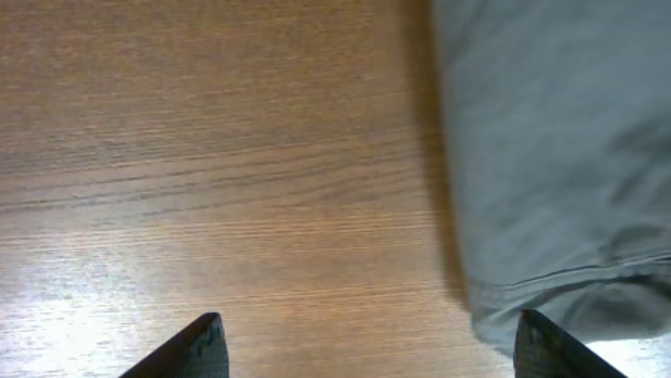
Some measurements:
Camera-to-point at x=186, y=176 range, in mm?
~264 millimetres

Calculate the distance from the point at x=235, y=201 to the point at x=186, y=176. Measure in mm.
~29 millimetres

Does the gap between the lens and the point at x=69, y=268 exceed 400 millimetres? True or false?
false

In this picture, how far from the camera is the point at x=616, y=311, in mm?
~280 millimetres

